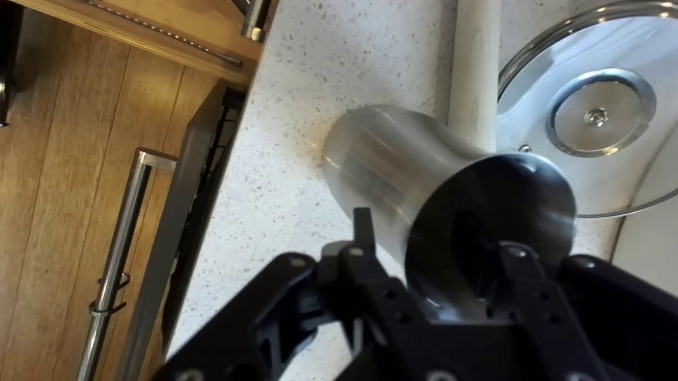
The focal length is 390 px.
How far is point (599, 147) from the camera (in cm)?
31.8
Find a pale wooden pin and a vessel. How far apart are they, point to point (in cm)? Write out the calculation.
Pale wooden pin: at (474, 79), depth ≈ 27.4 cm
Vessel: at (389, 154), depth ≈ 19.8 cm
Offset across the image ≈ 9.2 cm
Depth offset = 27.4 − 19.8 = 7.6 cm
Straight-line distance = √(offset across the image² + depth offset²) = √(9.2² + 7.6²) = 11.9 cm
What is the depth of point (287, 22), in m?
0.259
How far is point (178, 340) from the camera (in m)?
0.314
